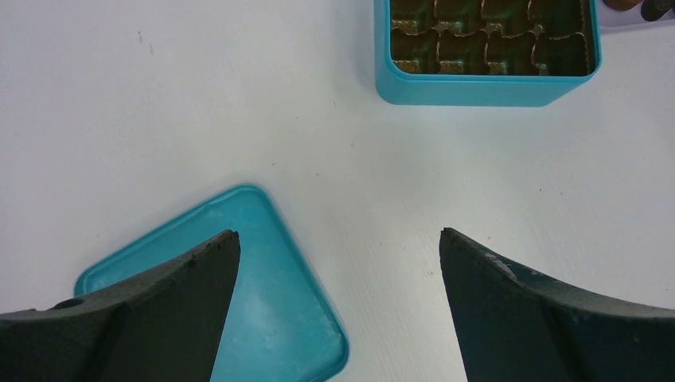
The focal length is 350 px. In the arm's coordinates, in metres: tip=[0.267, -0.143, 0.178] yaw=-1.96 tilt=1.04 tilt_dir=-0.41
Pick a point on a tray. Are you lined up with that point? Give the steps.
Tray: pixel (282, 340)
Going straight down, the gripper lands at: (336, 241)
Gap right in the image ≈ -0.048 m
Gap up in the image ≈ -0.086 m
Image right, in the arm's axes = (cos(yaw), sin(yaw)) = (cos(-1.96), sin(-1.96)) = (-0.379, -0.925)
Image up, in the arm's axes = (-sin(yaw), cos(yaw)) = (0.925, -0.379)
Move = gap right * image right + gap up * image up = -0.048 * (-0.379, -0.925) + (-0.086) * (0.925, -0.379) = (-0.061, 0.077) m
Goal = tip + move = (0.267, -0.143) + (-0.061, 0.077) = (0.206, -0.066) m
Length of the move = sqrt((-0.061)^2 + 0.077^2) = 0.098 m
Lined up (within 0.02 m)? 0.098 >= 0.02, so no
